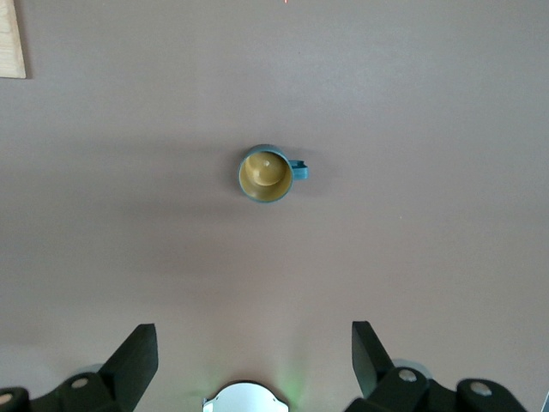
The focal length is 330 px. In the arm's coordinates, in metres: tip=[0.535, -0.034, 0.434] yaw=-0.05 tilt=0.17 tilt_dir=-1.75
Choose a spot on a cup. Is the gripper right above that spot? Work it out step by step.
Cup: at (268, 175)
Going straight down, the gripper lands at: (272, 172)
Offset right in the picture ≈ -0.008 m
Offset up in the picture ≈ -0.005 m
Picture right, in the arm's axes = (cos(yaw), sin(yaw)) = (cos(-0.05), sin(-0.05)) = (0.999, -0.050)
Picture up, in the arm's axes = (-sin(yaw), cos(yaw)) = (0.050, 0.999)
Move = offset right × picture right + offset up × picture up = -0.008 × (0.999, -0.050) + (-0.005) × (0.050, 0.999) = (-0.008, -0.005) m
Goal = tip + move = (0.535, -0.034) + (-0.008, -0.005) = (0.527, -0.039) m
Distance to move = √((-0.008)² + (-0.005)²) = 0.009 m
Lined up (within 0.02 m)? 0.009 < 0.02, so yes
